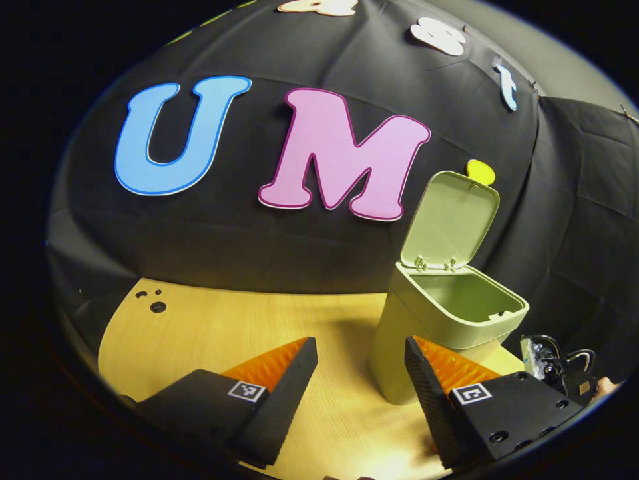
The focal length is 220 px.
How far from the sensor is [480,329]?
16.8cm

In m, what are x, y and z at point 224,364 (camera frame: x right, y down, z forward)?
(-0.217, 0.287, 0.347)

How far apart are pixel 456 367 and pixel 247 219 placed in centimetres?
47.7

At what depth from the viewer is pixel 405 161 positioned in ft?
1.470

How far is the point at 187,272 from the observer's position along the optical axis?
0.528 metres

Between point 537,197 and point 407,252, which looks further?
point 537,197

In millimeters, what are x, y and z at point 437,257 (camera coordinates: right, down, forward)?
(222, 38, 358)

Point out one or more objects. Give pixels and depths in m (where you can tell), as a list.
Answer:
- counter [214, 327]: 0.454 m
- black cloth wall [573, 220]
- bin [439, 319]: 0.207 m

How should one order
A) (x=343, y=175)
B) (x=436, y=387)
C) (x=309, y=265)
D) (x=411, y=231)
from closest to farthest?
(x=436, y=387)
(x=411, y=231)
(x=343, y=175)
(x=309, y=265)

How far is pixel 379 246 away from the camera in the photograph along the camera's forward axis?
0.567 metres

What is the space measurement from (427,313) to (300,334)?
1.176 feet

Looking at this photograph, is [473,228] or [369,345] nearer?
[473,228]

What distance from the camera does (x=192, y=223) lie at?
17.57 inches

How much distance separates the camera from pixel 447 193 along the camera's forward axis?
0.951 feet

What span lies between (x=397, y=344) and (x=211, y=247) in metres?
0.478

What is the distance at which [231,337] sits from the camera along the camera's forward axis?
435 mm

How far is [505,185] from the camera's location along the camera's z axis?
539 mm

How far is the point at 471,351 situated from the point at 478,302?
0.189 meters
